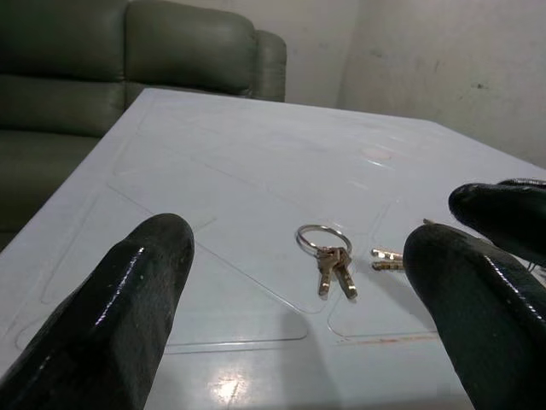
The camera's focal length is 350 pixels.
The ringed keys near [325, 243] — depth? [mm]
268 millimetres

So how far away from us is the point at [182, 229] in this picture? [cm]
9.8 centimetres

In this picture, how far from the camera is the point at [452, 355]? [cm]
7.9 centimetres

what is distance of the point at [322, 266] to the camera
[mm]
239 millimetres

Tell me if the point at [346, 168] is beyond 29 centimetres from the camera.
yes

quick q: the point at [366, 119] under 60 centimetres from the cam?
no

